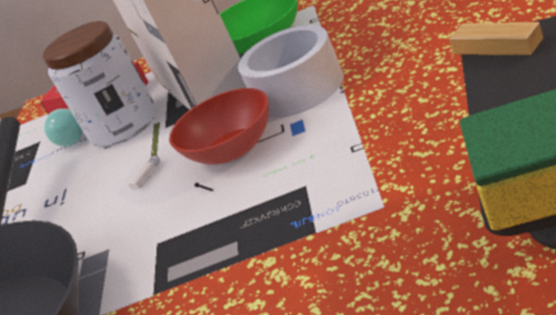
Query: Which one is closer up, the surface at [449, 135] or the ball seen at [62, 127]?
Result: surface at [449, 135]
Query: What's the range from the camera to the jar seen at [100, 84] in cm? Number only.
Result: 86.3
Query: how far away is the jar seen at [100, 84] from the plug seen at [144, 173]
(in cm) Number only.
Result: 12.0
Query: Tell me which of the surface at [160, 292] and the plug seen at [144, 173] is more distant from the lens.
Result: plug seen at [144, 173]
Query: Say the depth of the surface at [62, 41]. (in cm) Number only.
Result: 88.7
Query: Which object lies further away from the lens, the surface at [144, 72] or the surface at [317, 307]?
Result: surface at [144, 72]
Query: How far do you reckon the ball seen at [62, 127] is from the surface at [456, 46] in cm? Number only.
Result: 50.4
